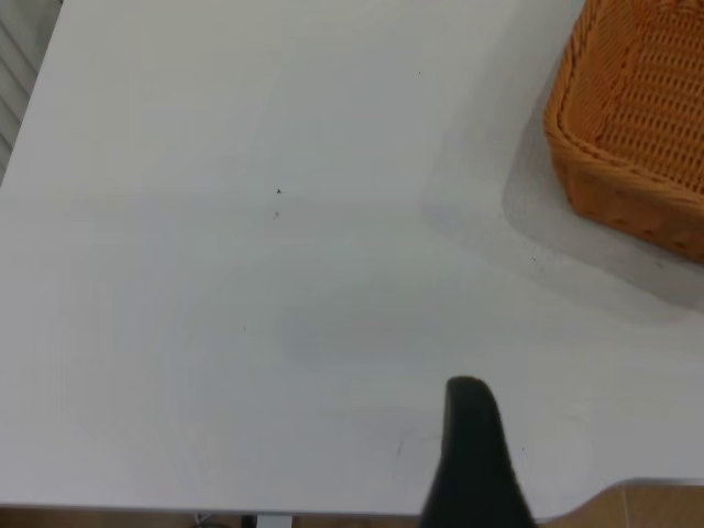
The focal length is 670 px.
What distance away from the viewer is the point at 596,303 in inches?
18.08

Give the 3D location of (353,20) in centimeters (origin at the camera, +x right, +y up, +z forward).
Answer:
(-0.5, 21.7, 58.4)

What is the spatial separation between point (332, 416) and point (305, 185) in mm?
178

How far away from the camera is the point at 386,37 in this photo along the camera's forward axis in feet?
1.884

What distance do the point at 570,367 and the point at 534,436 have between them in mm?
52

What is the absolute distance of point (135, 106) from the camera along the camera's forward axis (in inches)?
21.47

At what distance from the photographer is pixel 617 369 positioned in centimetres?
43.7

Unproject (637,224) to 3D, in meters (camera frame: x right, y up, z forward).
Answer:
(0.188, 0.032, 0.459)

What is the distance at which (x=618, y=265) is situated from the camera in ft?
1.550

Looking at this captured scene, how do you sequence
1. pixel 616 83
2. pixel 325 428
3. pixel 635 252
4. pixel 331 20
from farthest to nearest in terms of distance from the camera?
pixel 331 20
pixel 616 83
pixel 635 252
pixel 325 428

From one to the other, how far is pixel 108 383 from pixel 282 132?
0.228m

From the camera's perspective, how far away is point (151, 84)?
1.822ft

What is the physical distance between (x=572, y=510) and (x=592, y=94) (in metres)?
0.285

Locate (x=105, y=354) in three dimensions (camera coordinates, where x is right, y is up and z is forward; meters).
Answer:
(-0.168, -0.055, 0.450)

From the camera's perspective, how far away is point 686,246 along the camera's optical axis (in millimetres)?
453

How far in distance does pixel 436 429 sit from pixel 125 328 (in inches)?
15.41

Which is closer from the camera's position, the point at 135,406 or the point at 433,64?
the point at 135,406

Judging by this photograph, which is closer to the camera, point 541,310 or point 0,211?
point 541,310

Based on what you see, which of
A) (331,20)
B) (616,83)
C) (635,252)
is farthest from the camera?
(331,20)

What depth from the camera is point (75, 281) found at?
1.557ft

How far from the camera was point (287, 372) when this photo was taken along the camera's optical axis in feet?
1.447

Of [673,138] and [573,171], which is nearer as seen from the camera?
[573,171]

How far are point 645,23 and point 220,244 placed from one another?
0.385 meters
